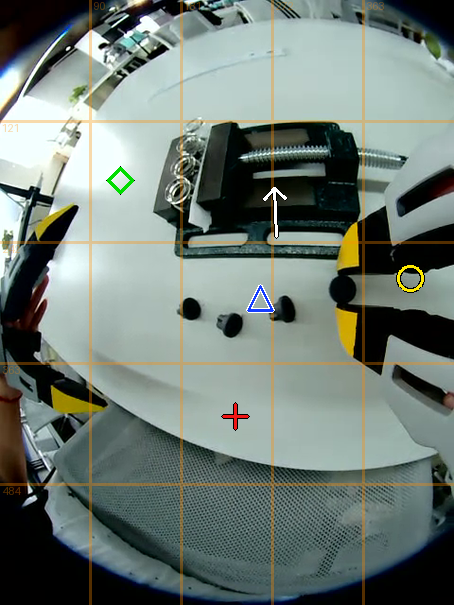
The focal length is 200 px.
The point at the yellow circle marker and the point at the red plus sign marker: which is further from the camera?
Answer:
The point at the red plus sign marker
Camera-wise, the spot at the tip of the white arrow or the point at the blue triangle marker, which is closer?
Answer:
The spot at the tip of the white arrow
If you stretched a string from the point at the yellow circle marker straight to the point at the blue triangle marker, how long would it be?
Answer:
12.2 centimeters
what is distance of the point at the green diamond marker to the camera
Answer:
22.7 centimeters
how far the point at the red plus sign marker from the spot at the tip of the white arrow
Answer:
18.5 centimeters
